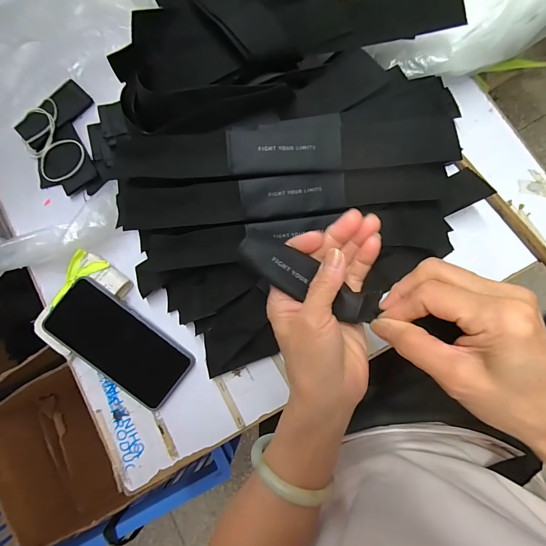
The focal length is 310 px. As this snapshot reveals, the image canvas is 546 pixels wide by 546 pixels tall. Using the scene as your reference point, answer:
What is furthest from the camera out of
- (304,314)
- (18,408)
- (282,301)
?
(18,408)

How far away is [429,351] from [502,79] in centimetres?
133.2

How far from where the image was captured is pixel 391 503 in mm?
245

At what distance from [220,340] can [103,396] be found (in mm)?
166

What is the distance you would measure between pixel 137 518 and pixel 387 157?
0.787 meters

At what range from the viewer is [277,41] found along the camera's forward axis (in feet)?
1.036

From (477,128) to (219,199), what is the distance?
0.330 meters

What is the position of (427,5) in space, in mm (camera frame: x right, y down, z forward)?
(146, -253, 289)

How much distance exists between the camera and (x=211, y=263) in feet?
1.014

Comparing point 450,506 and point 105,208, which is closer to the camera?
point 450,506

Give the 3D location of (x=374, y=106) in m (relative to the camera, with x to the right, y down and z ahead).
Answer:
(0.097, -0.158, 0.292)

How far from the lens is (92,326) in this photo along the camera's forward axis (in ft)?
1.178

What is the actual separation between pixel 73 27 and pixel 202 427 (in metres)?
0.515

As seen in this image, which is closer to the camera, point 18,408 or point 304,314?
point 304,314

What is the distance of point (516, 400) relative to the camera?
0.515ft

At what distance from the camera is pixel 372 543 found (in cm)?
20.6

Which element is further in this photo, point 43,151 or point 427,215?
point 43,151

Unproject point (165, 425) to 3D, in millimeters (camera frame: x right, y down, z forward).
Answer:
(-127, 179, 361)

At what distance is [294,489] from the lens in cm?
22.4

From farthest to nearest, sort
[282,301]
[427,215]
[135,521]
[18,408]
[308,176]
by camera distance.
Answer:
[18,408] → [135,521] → [427,215] → [308,176] → [282,301]

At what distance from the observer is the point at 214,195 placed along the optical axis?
0.282 metres

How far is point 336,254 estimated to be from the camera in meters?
0.228

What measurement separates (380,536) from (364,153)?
310 millimetres
